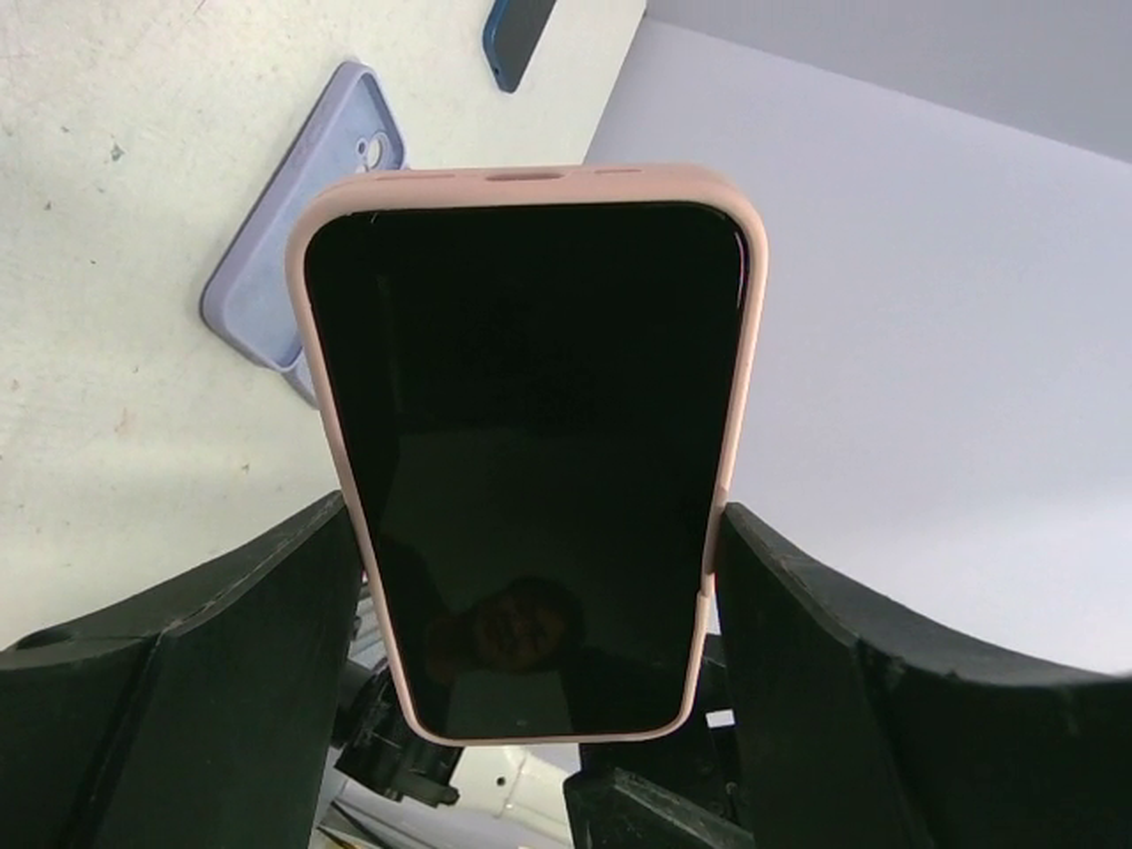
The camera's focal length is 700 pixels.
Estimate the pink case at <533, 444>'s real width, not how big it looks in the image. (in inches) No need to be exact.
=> Somewhere near 3 in.
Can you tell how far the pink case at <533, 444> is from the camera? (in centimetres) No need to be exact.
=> Depth: 13 cm.
